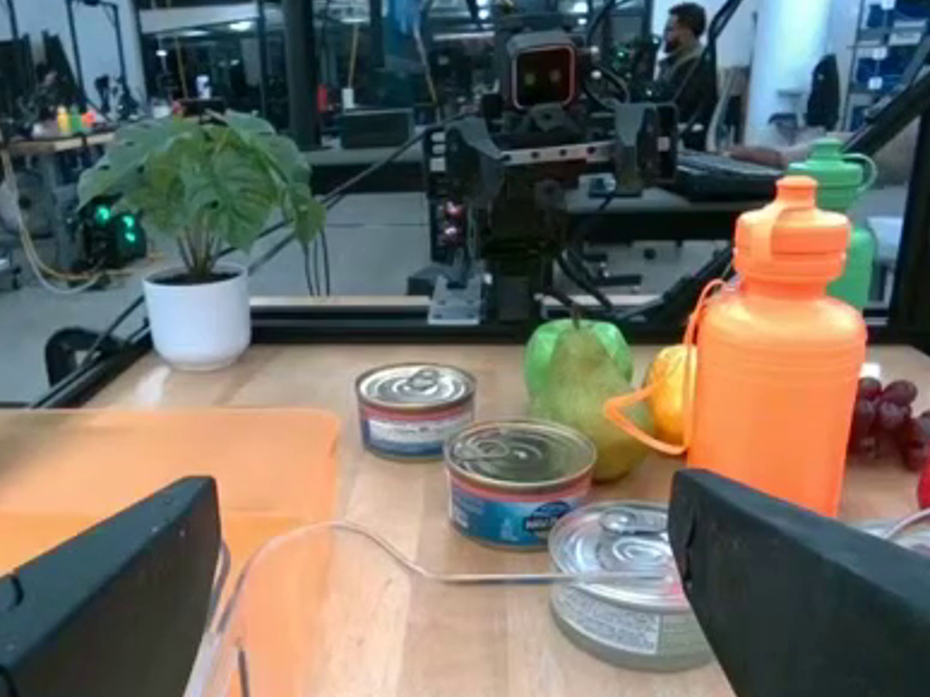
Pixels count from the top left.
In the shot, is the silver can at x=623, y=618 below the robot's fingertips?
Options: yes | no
yes

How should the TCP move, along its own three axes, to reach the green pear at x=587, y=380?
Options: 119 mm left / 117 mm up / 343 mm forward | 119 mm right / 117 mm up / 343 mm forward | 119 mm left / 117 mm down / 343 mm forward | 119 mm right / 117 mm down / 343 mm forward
119 mm right / 117 mm down / 343 mm forward

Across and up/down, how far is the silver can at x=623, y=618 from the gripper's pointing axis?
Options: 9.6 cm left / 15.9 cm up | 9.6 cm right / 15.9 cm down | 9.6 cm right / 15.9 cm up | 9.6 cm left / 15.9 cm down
9.6 cm right / 15.9 cm down

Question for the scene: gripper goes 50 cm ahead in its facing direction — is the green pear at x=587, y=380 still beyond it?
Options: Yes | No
No

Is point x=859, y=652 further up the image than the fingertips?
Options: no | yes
no

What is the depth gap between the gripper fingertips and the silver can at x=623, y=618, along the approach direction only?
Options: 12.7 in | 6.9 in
6.9 in

